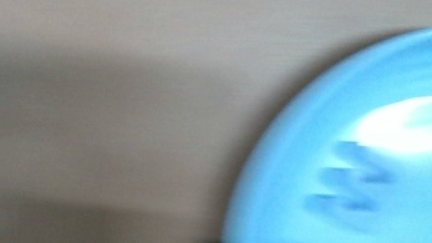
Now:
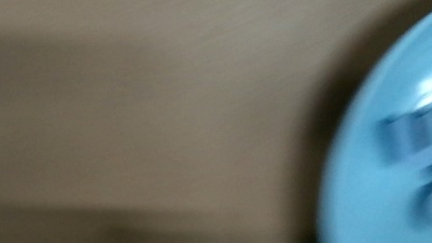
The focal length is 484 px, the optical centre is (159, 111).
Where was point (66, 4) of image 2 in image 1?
[4, 22]
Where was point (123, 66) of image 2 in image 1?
[52, 85]
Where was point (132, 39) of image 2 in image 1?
[63, 60]
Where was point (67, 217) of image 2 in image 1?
out of view
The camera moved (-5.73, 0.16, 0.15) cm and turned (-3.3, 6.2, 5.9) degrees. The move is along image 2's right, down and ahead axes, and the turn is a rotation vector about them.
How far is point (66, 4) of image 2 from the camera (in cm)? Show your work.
Match in image 1: (4, 22)
Lens distortion: small
Without the rotation = (4, 22) rotated by (3.3, -6.2, -5.9) degrees = (-69, 9)
Disparity in x = -69 - 66 = -135 px
Pixels from centre = -69 - 159 = -228 px
Depth = (focal length · move right - pixels from centre · move ahead) / disparity = (484 · (-5.73) - (-228) · 0.15) / (-135) = (-2773.32 - (-34.2)) / (-135) = -2739.12 / (-135) = 20.3 cm
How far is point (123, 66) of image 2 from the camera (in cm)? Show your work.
Match in image 1: (52, 85)
Lens distortion: small
Without the rotation = (52, 85) rotated by (3.3, -6.2, -5.9) degrees = (-9, 70)
Disparity in x = -9 - 123 = -132 px
Pixels from centre = -9 - 159 = -168 px
Depth = (focal length · move right - pixels from centre · move ahead) / disparity = (484 · (-5.73) - (-168) · 0.15) / (-132) = (-2773.32 - (-25.2)) / (-132) = -2748.12 / (-132) = 20.8 cm
